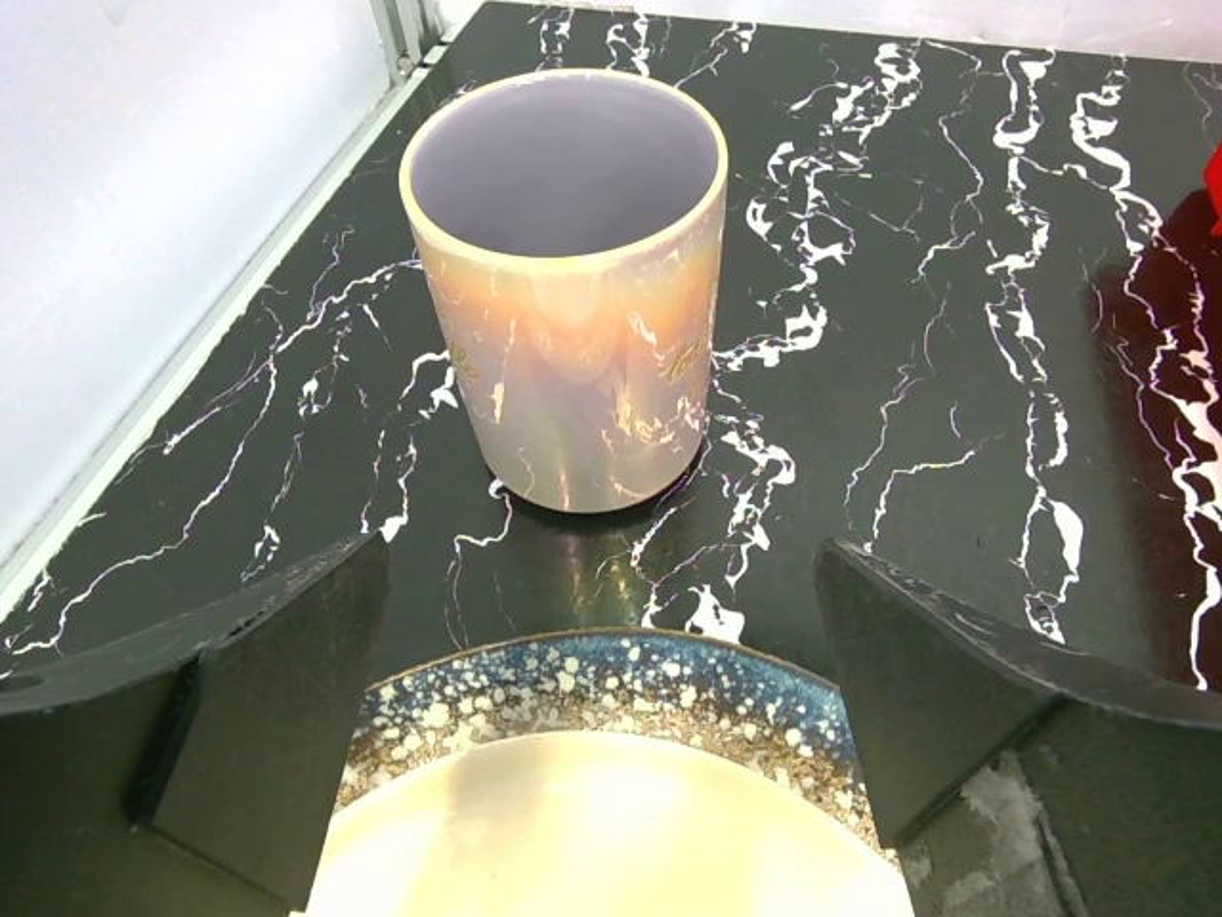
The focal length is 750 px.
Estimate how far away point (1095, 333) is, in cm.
30.5
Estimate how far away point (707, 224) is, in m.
0.186
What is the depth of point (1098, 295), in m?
0.317
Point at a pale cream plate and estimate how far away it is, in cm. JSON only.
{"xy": [558, 822], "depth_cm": 19.9}
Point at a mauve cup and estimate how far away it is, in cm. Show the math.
Location: (562, 190)
Edges: (564, 69), (564, 509)
Apparent span = 509 - 69 = 440 px
Physical span ≈ 13.6 cm
Distance from the camera = focal length * physical span / apparent span = 750 * 13.6 / 440 = 23.2 cm
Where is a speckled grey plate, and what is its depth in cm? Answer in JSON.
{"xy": [711, 696], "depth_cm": 21.1}
